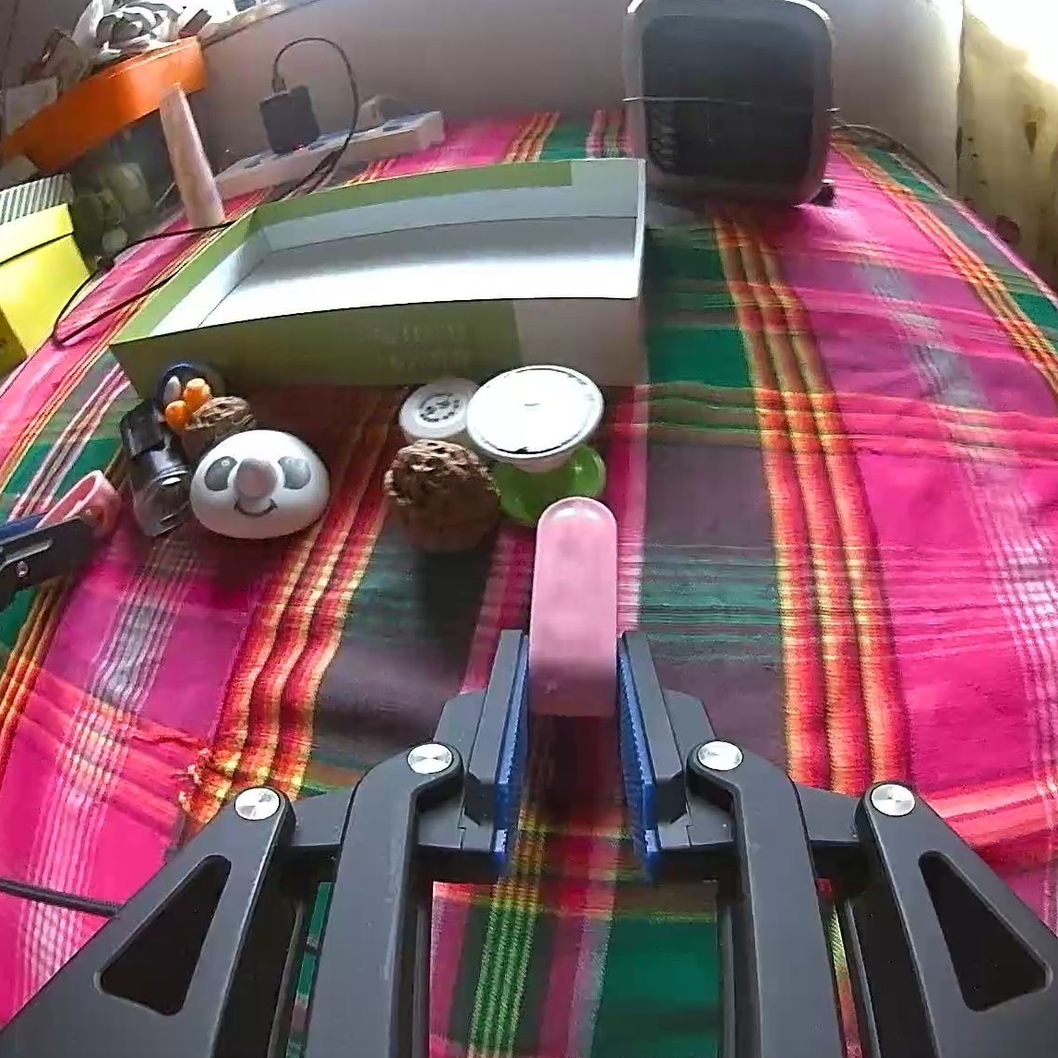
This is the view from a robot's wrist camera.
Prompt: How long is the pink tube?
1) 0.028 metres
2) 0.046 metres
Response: 2)

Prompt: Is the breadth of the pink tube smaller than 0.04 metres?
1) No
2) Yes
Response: 2)

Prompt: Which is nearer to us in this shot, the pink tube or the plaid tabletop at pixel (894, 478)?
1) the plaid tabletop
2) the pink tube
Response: 2)

